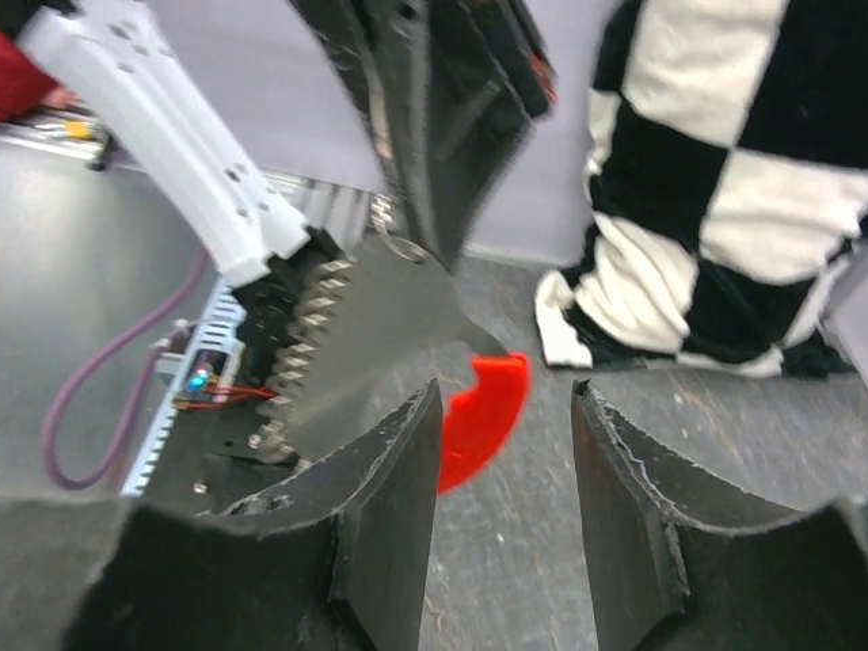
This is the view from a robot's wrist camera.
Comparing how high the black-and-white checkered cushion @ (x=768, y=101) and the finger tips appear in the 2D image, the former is higher.
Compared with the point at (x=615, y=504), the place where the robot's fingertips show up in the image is higher.
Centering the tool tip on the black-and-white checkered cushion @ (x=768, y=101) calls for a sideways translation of 21.4 cm right.
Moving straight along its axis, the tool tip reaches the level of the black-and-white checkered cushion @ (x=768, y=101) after 37.1 cm.
